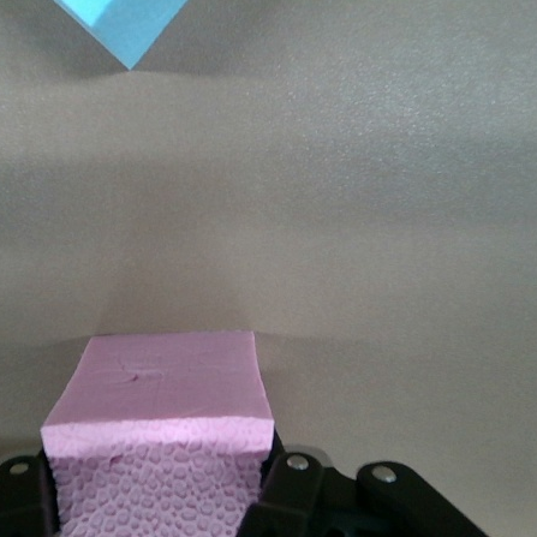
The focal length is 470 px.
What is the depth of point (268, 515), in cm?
8.8
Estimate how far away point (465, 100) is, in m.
0.157
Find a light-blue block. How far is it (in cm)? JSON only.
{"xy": [126, 1], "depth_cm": 10.5}
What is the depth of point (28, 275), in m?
0.169
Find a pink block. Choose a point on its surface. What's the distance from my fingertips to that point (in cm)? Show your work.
Where the fingertips would meet: at (169, 419), depth ≈ 16.4 cm
Pink block: at (157, 431), depth ≈ 11.5 cm
Forward = object depth - fingertip depth = 11.5 - 16.4 = -4.9 cm
Right of the fingertips ≈ 0.0 cm
Down from the fingertips ≈ -1.5 cm
Total distance = √(forward² + right² + down²) = √((-4.9)² + 0.0² + (-1.5)²) = 5.1 cm
